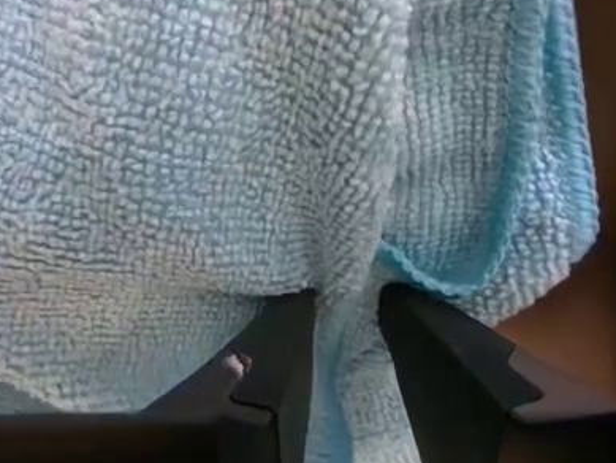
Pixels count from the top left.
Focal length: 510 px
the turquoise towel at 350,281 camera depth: 9.8 centimeters
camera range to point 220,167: 9.5 centimeters
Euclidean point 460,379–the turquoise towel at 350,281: 3.2 centimeters
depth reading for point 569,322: 10.5 centimeters
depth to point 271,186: 9.6 centimeters
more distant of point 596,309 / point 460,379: point 596,309
